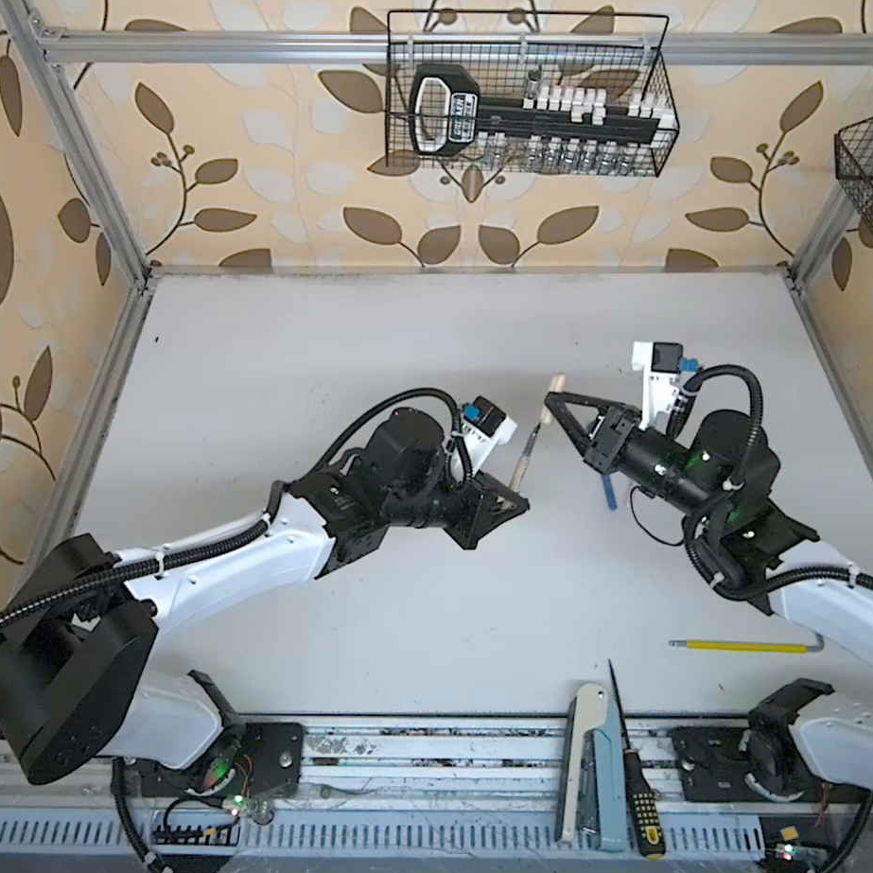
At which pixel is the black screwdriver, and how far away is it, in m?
(647, 827), 0.690 m
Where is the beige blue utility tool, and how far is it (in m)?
(588, 726), 0.751 m
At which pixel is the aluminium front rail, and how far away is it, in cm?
(196, 794), 66.9 cm
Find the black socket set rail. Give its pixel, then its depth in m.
(557, 127), 0.835 m
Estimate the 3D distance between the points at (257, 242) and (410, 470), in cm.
69.1
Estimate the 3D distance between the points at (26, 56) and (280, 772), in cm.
94.1
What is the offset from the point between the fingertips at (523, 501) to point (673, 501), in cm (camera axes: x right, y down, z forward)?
12.9, -2.7, -11.7
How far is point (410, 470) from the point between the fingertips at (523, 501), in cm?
19.6
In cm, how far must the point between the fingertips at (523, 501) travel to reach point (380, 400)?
19.8
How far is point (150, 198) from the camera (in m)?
1.15
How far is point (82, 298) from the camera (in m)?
1.07
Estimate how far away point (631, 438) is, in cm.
69.4
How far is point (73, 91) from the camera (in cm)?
100.0
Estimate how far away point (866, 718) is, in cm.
58.8
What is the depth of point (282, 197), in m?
1.14
